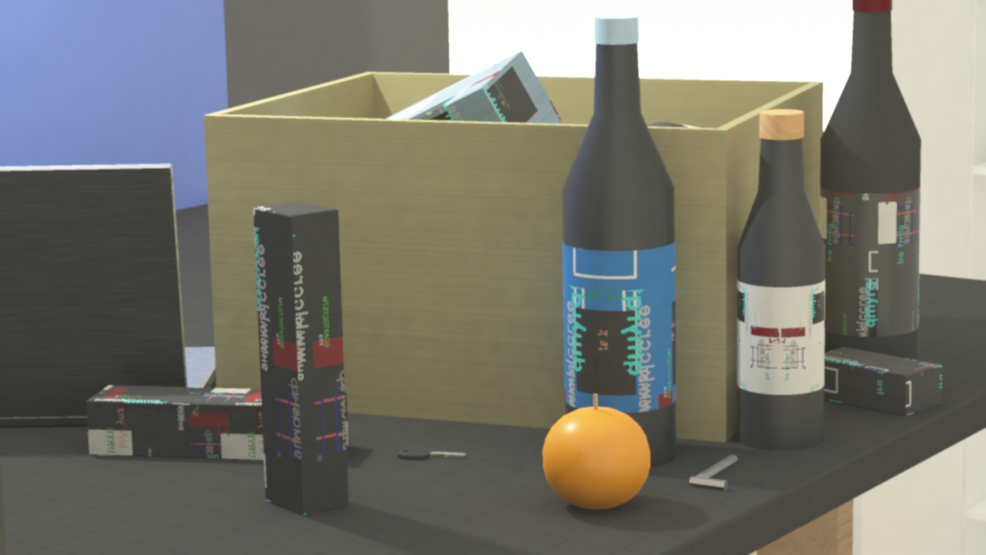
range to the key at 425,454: 157 cm
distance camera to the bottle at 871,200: 171 cm
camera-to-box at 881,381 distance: 166 cm
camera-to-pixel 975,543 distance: 340 cm
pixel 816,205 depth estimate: 183 cm
